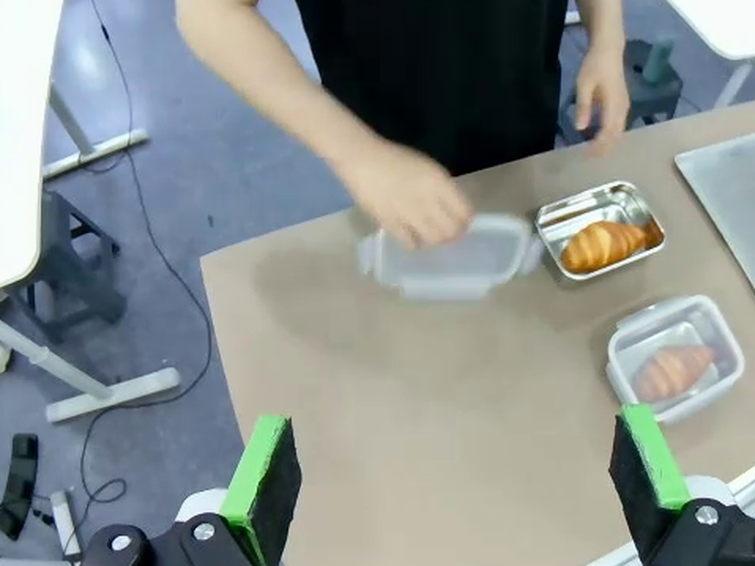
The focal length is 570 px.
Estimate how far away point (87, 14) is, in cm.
231.0
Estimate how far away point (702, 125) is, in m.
1.014
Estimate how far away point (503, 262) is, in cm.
69.1
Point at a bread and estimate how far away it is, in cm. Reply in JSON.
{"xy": [673, 369], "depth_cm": 74.1}
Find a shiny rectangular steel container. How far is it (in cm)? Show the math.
Position in the image: (615, 202)
Edges: (585, 191), (616, 269)
Span in pixels = √((616 − 585)² + (269 − 191)²) = 84 px
Real span ≈ 12.6 cm
Distance from the camera = focal length × real span ÷ span in pixels = 570 × 12.6 ÷ 84 = 85.5 cm
